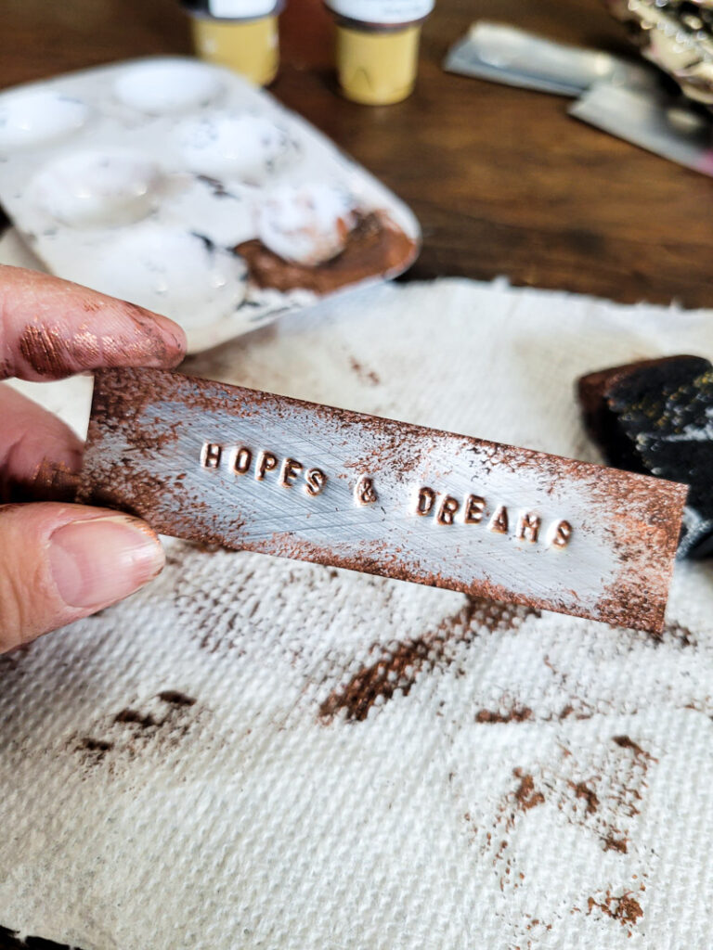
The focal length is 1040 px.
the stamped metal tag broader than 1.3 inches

No

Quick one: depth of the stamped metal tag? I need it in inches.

5.2

